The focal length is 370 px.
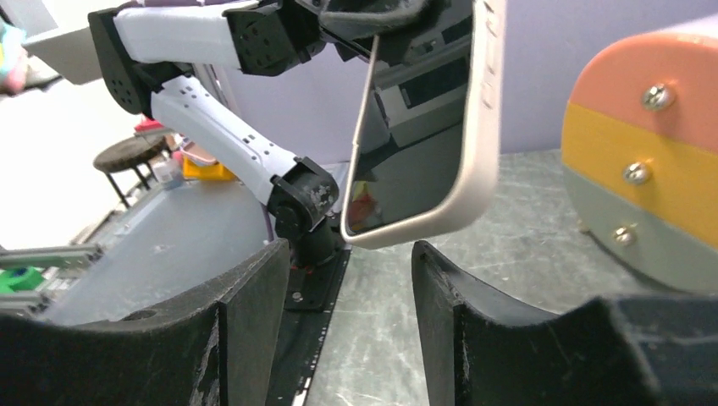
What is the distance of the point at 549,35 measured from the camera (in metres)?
0.578

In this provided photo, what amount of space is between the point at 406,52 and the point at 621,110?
0.298 meters

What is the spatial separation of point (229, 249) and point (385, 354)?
347 mm

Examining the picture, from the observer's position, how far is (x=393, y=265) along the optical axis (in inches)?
20.01

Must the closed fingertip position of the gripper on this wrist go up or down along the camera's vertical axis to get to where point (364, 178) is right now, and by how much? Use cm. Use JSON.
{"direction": "up", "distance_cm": 2.8}

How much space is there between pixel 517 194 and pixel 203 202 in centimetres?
62.7

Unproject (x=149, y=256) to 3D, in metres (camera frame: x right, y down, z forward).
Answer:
(-0.391, 0.100, 0.660)

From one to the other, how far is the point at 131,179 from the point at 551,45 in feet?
7.150

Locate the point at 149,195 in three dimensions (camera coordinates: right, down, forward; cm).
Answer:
(-52.5, -1.4, 88.7)

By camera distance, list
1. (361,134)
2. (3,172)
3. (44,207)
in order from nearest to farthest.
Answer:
(361,134), (3,172), (44,207)

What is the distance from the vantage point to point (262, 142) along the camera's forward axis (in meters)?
0.474

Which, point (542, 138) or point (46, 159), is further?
point (46, 159)

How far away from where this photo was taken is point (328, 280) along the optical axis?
500 mm

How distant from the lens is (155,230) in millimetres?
734

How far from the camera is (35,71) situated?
238.6 cm

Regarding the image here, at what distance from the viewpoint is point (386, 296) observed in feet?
1.524

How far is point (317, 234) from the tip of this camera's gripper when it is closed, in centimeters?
35.4

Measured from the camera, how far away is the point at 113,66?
0.437 metres

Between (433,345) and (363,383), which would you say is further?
(363,383)

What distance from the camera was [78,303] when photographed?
1.942 feet

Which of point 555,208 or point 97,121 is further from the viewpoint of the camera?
point 97,121

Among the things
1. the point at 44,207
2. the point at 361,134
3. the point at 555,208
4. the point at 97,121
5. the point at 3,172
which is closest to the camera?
the point at 361,134

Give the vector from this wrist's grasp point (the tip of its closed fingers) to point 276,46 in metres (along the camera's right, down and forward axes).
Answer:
(-0.072, -0.154, 0.170)

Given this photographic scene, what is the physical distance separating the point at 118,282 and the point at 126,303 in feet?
0.232

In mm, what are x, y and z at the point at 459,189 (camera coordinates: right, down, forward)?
(25, -3, 97)

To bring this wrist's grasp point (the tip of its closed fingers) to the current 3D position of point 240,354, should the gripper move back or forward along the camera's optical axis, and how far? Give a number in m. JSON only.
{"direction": "back", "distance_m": 0.061}

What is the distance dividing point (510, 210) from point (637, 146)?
22.2 centimetres
